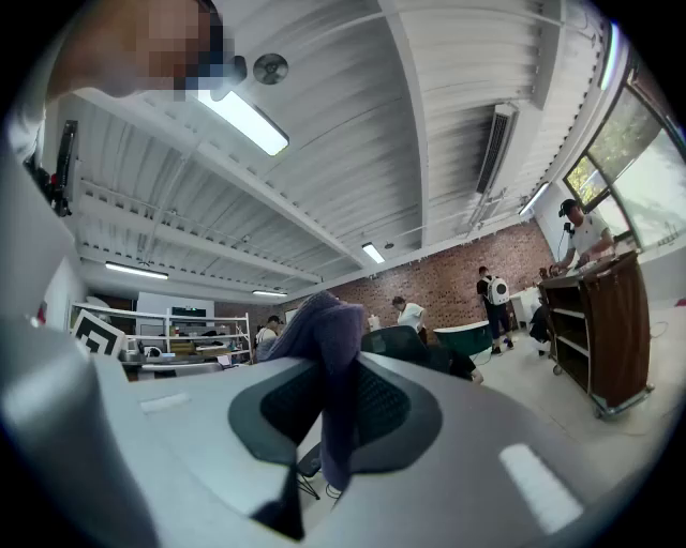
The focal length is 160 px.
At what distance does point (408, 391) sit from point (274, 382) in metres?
0.057

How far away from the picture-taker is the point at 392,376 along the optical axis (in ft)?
0.218

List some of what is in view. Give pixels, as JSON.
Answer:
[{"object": "chair", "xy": [399, 344]}]

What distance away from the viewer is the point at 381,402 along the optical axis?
6.6 centimetres

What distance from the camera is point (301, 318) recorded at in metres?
0.091

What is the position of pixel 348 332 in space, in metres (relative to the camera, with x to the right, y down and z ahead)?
(0.004, 0.038, 0.090)

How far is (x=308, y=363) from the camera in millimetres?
81

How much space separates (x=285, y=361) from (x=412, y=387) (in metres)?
0.064

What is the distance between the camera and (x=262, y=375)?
0.061 m

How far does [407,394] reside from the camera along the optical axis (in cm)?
5.2

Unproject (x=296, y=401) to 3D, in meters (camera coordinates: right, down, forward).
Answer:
(-0.024, 0.070, 0.068)

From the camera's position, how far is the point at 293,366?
73 mm

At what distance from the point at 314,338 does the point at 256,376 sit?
3.8cm

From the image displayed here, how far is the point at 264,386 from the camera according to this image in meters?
0.054
